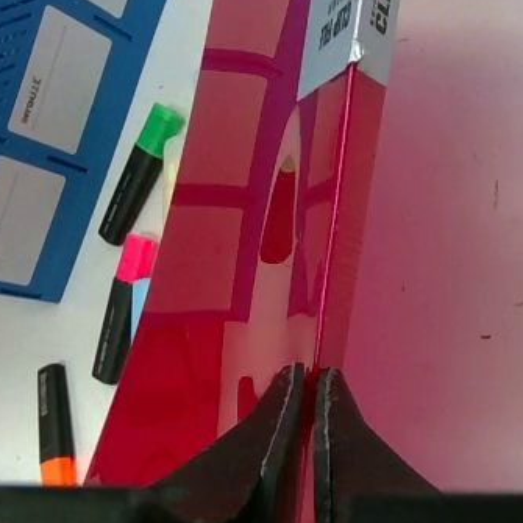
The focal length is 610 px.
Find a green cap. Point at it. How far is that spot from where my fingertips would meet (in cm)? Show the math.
Where the fingertips would meet: pixel (313, 381), depth ≈ 14.9 cm
Green cap: pixel (167, 124), depth ≈ 41.9 cm
Ahead = object depth − fingertip depth = 41.9 − 14.9 = 27.0 cm
Right of the fingertips ≈ -11.2 cm
Down from the fingertips ≈ -14.7 cm
Distance = √(ahead² + right² + down²) = √(27.0² + (-11.2)² + (-14.7)²) = 32.7 cm
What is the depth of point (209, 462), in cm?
8.8
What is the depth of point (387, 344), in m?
0.32
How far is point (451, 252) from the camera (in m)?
0.30
